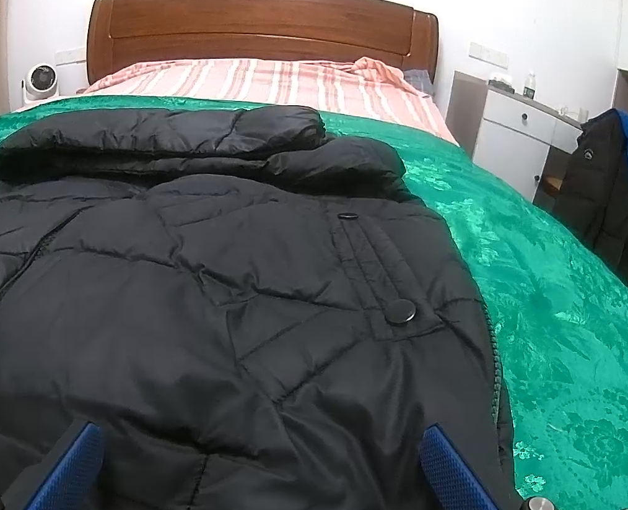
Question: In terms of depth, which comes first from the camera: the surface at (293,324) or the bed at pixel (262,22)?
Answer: The surface at (293,324), it seems.

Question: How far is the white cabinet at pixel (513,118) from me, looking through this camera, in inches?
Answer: Estimated at 67.0 inches.

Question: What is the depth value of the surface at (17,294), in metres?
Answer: Estimated at 0.144 metres.

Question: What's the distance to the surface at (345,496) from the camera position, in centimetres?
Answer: I'd say 10.8 centimetres.

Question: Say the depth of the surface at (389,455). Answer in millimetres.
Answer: I'd say 116 millimetres.

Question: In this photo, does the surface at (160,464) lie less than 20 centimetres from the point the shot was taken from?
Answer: yes

